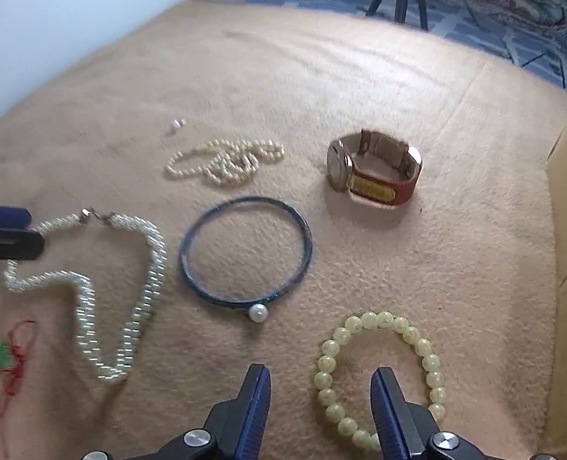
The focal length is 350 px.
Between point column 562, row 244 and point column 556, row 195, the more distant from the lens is point column 556, row 195.
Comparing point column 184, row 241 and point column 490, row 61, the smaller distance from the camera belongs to point column 184, row 241.
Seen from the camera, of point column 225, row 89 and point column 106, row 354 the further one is point column 225, row 89.
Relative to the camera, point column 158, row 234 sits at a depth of 20 centimetres.
